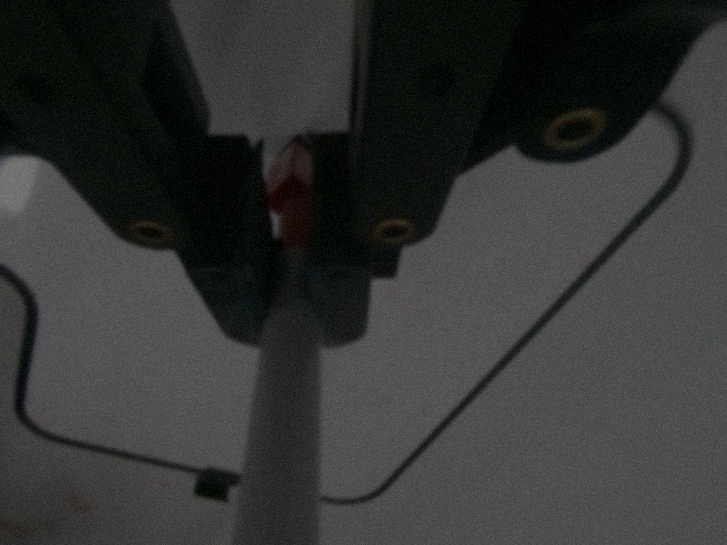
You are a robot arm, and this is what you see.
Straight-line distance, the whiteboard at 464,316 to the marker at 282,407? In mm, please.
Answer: Roughly 105 mm.
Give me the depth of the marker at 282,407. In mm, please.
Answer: Roughly 82 mm.
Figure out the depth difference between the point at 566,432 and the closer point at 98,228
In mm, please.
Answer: Roughly 85 mm.
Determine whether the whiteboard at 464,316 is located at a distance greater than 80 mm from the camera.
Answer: Yes.
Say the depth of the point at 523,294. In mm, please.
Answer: Roughly 171 mm.
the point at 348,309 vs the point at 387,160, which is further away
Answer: The point at 348,309.
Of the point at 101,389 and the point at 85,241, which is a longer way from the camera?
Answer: The point at 101,389.
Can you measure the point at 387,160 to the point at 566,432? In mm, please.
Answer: Roughly 203 mm.
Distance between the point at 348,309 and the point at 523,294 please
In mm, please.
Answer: Roughly 95 mm.
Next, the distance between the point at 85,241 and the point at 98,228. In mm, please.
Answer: Roughly 7 mm.
